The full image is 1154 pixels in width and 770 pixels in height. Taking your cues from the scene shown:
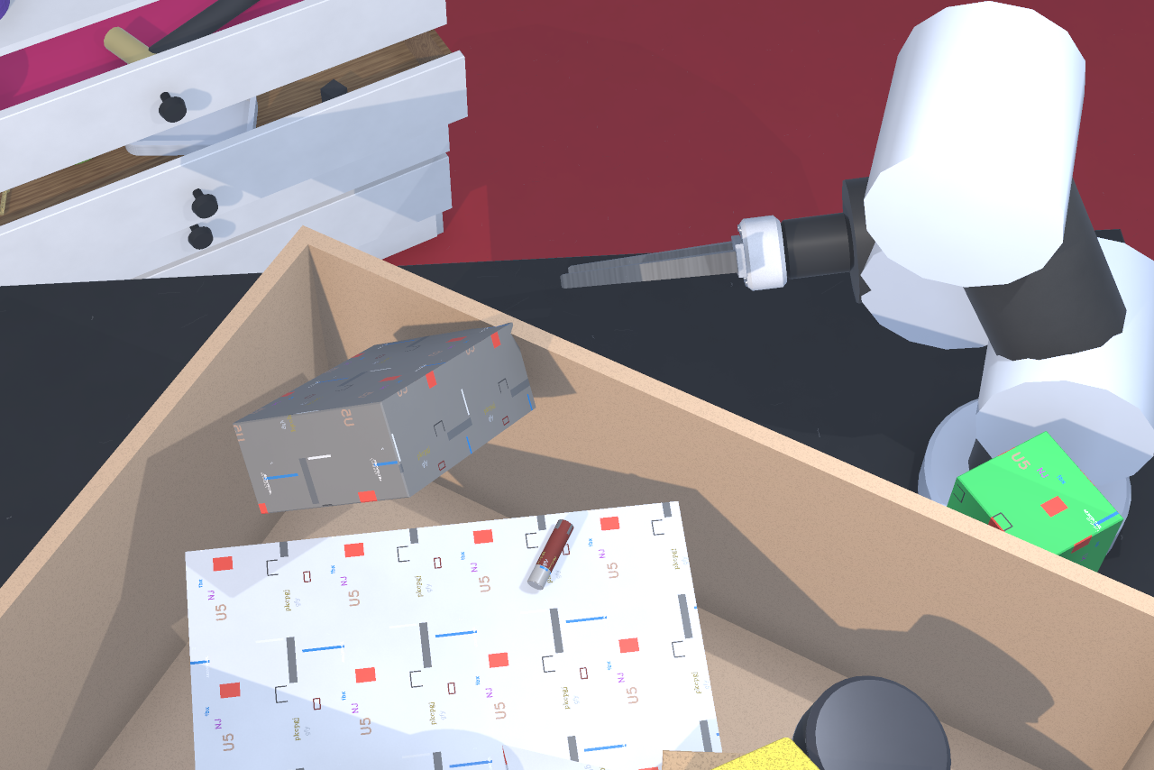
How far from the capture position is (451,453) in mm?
1008

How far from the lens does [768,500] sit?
1077 mm

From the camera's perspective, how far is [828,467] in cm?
102.7

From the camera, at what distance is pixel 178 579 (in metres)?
1.144

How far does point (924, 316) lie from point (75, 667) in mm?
581

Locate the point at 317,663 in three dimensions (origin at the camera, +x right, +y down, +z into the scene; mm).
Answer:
(-150, 161, 1031)

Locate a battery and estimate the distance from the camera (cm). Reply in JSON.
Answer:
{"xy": [550, 554], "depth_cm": 105.9}

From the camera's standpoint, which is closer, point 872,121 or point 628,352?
point 628,352

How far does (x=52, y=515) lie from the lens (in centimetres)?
125.7

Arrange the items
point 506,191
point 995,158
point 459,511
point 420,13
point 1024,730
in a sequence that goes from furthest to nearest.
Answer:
1. point 506,191
2. point 420,13
3. point 459,511
4. point 1024,730
5. point 995,158

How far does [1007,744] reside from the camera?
115.0 cm

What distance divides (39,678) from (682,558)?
0.382 meters

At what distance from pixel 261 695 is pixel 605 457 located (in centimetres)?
26.3

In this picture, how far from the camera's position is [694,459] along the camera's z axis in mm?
1083

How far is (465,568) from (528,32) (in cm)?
160.1

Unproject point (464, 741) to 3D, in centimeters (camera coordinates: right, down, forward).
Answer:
(-6.4, 20.3, 101.7)

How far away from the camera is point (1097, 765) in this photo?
111.6cm

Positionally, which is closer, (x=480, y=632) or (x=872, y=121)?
(x=480, y=632)
